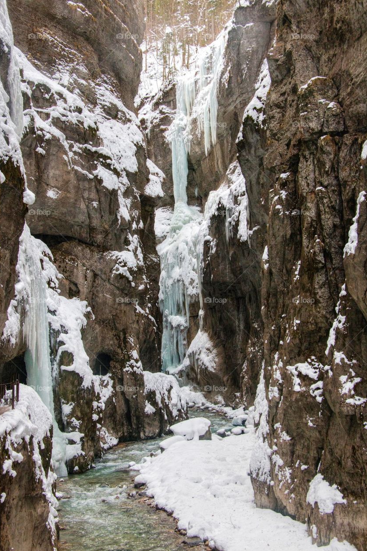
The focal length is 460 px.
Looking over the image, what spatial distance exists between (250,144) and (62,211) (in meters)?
8.07

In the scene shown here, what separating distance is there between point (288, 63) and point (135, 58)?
1810 centimetres

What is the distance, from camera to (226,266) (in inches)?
1005

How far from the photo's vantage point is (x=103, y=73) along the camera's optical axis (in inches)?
942

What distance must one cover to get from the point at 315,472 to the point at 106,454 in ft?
35.2

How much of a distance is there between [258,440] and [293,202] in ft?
17.7

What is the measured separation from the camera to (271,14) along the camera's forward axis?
23695 mm

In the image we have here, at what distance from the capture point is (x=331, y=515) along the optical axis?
7.30 metres

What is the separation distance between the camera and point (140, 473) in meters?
14.1

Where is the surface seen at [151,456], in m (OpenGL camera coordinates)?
(-1.13, -6.39, -16.17)

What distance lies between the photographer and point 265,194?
45.8ft

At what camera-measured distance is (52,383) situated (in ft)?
48.1

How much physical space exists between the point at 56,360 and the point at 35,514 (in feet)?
26.9

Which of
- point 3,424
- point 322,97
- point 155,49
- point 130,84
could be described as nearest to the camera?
point 3,424

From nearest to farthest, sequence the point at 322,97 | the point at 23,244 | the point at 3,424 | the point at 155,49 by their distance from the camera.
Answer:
the point at 3,424 → the point at 322,97 → the point at 23,244 → the point at 155,49

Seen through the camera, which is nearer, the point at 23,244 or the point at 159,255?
the point at 23,244

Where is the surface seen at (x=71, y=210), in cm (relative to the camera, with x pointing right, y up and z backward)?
(-467, 271, -1907)

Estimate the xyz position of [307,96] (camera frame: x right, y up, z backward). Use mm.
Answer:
(2476, 3584, -9143)

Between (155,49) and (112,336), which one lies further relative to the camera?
(155,49)

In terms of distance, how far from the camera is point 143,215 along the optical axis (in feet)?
88.0

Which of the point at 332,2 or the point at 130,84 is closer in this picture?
the point at 332,2

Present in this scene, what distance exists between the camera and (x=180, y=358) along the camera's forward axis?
31730 millimetres

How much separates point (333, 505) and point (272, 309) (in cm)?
444
